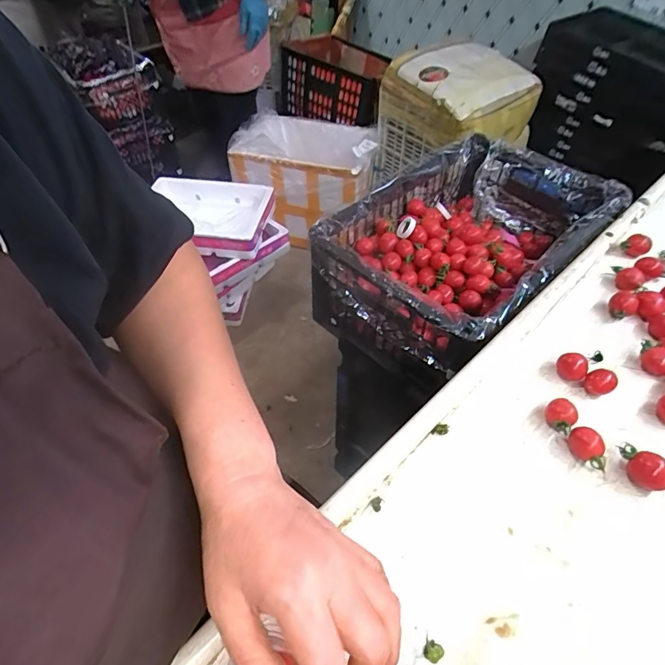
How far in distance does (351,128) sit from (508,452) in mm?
1568

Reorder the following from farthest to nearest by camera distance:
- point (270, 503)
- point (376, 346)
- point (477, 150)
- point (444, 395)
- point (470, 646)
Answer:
point (477, 150)
point (376, 346)
point (444, 395)
point (470, 646)
point (270, 503)

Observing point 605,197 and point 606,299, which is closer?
point 606,299

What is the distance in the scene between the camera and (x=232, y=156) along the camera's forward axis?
1.528 m

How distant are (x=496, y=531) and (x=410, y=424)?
0.110 m

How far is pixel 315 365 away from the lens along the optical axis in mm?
1379

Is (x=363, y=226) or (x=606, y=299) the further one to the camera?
(x=363, y=226)

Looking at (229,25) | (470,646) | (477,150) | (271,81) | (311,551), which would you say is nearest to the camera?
(311,551)

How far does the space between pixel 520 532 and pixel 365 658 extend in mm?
197

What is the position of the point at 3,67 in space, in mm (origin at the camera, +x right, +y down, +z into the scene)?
(-147, -119, 196)

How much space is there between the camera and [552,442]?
16.30 inches

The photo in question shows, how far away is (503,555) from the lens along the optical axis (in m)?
0.350

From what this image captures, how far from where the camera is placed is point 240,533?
246mm

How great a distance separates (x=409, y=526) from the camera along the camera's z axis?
1.196 ft

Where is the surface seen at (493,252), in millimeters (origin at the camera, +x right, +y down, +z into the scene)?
(251, -125, 681)

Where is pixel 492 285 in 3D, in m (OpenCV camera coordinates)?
(0.241, -0.072, 0.660)

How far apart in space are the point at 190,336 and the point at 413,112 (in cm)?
137.9

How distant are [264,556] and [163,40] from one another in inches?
72.63

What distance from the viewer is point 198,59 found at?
1.523 meters

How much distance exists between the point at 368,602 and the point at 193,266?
0.274 m

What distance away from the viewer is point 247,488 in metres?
0.270

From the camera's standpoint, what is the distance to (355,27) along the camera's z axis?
2315 mm

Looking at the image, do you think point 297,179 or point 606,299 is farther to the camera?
point 297,179
